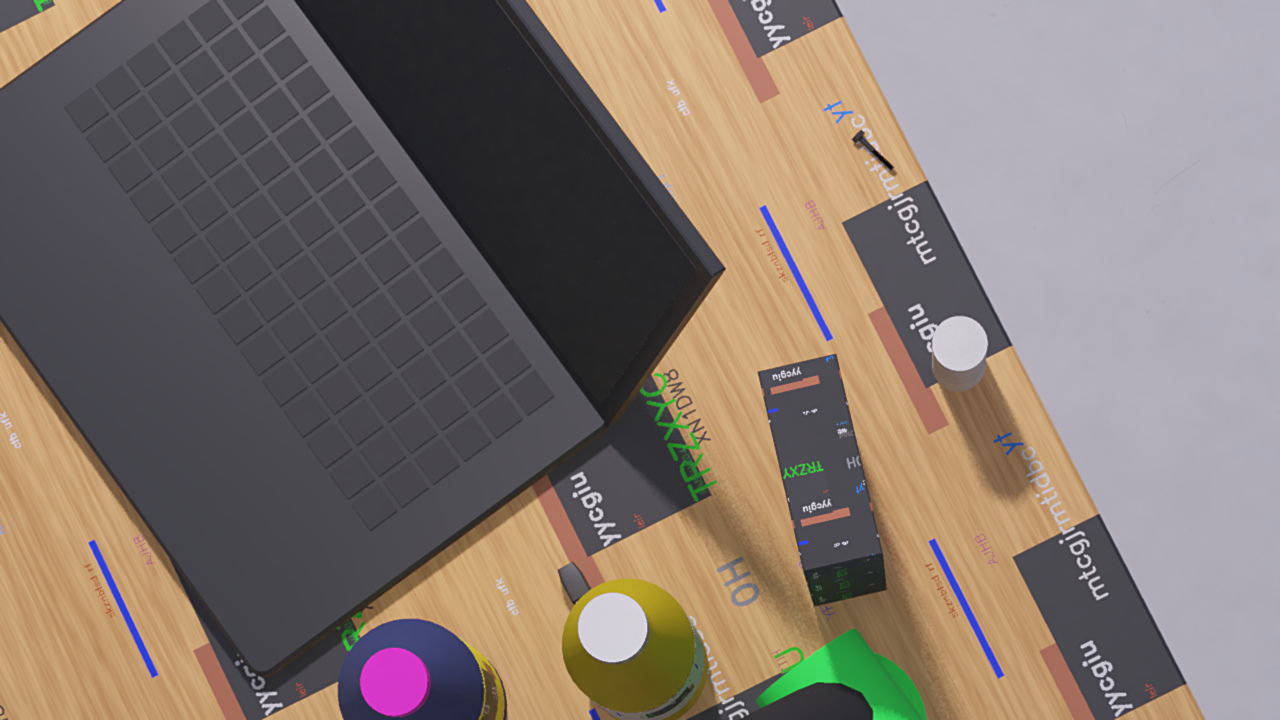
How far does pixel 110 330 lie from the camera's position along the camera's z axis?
7.035 feet

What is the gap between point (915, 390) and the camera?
2126mm

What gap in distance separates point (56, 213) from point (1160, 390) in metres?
1.102

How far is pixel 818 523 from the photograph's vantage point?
193.9 cm

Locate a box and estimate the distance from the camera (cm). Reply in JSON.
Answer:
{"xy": [823, 479], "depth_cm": 194.1}

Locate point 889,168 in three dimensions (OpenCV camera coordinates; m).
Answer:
(0.123, -0.094, 2.138)

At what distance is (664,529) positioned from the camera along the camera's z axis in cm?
212.4

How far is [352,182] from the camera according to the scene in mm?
2147

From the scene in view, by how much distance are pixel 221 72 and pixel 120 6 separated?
2.44 inches

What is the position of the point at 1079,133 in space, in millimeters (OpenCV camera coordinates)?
(310, -160, 3067)

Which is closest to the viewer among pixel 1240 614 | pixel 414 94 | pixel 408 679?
pixel 408 679

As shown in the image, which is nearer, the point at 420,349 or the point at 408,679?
the point at 408,679

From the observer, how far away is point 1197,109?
10.053 feet

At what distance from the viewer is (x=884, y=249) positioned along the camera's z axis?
2.137 m

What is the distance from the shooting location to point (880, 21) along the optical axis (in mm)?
3088

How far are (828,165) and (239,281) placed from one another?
29.6 cm

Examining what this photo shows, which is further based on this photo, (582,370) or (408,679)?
(582,370)

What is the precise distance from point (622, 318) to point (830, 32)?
0.208 m
